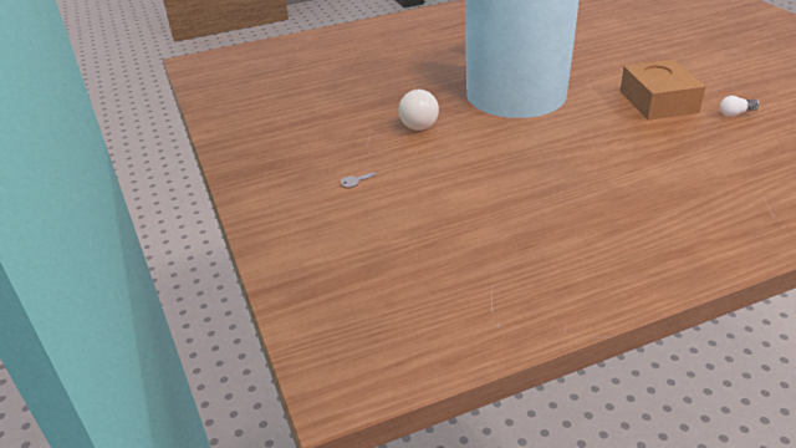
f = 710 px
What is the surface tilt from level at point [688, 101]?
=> about 90°
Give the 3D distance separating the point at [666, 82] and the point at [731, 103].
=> about 76 millimetres
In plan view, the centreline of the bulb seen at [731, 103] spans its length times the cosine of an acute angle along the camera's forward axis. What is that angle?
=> about 90°
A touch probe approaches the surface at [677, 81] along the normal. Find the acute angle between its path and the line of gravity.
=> about 1°
